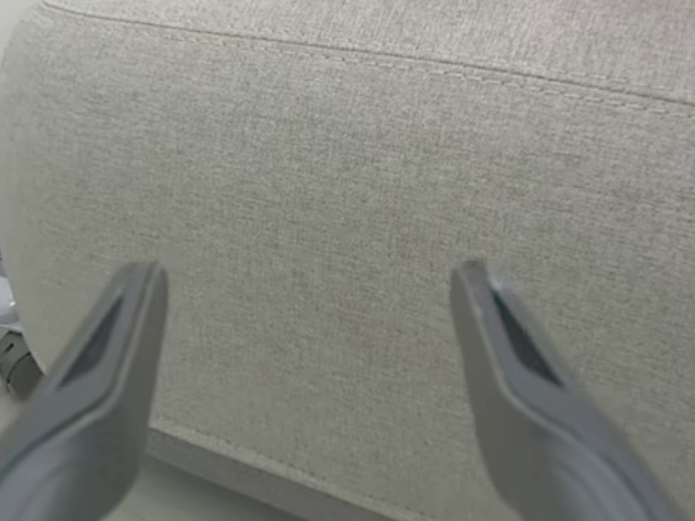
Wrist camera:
how far away is the spot at <313, 223> from the camera in this shot
29.0cm
Tell me which of the spot at <559, 202> and the spot at <257, 373> is more distant from the lens.
the spot at <257, 373>
What's farther from the viewpoint: the spot at <14, 213> or the spot at <222, 48>?
the spot at <14, 213>
Work out how far the spot at <539, 97> is from the camera's viewpoint.
25.3cm
Is the spot at <32, 255> more than 20cm from where the picture was taken? Answer yes or no.
yes
how far between the spot at <559, 202> and the spot at <313, 223>
9.2cm
What distance is there between the spot at <222, 48> and the spot at <32, 255>?
16.1cm
